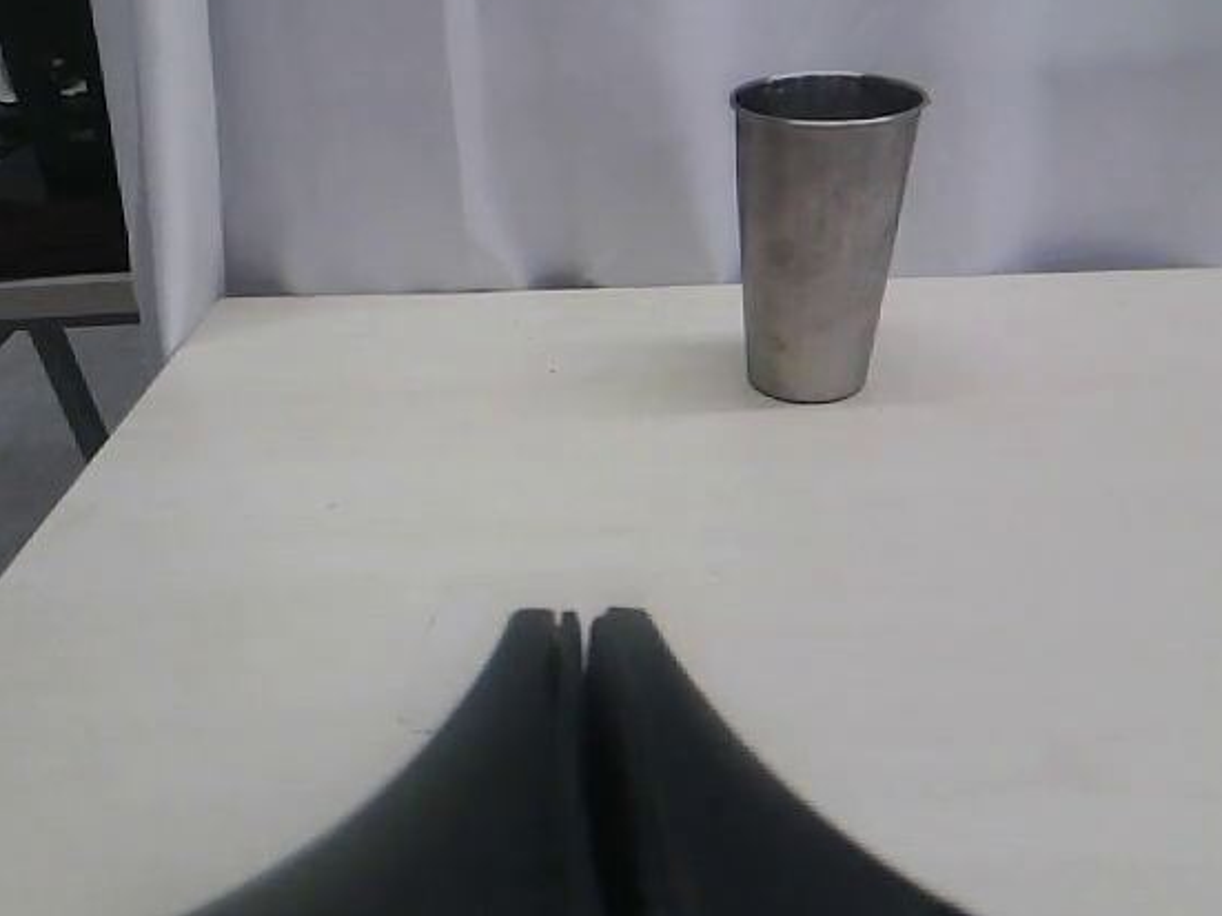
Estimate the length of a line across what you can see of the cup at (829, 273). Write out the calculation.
Physical span ~ 16.2 cm
Edge pixels: (829, 74), (829, 402)
Span in pixels = 402 - 74 = 328 px
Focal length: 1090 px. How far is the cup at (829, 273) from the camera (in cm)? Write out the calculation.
Depth = focal length * physical span / span in pixels = 1090 * 16.2 / 328 = 53.8 cm
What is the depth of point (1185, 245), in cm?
67.4
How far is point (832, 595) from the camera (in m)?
0.422
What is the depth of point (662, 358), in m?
0.606
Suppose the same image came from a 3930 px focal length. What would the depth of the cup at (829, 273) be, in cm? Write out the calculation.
Depth = focal length * physical span / span in pixels = 3930 * 16.2 / 328 = 194.1 cm
